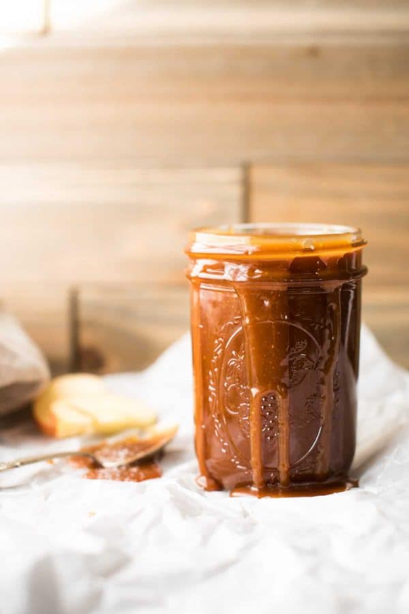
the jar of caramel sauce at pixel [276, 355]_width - 8 cm
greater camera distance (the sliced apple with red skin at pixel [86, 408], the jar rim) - the sliced apple with red skin
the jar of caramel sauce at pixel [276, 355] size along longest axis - 12 cm
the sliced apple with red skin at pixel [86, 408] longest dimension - 7 cm
